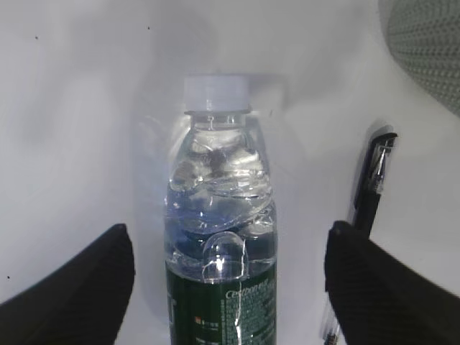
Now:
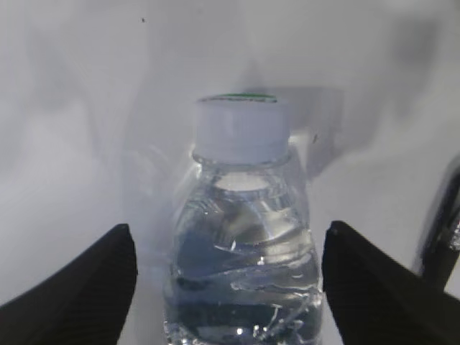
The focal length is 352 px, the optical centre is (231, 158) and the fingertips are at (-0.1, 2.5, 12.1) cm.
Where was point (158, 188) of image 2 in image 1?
[158, 151]
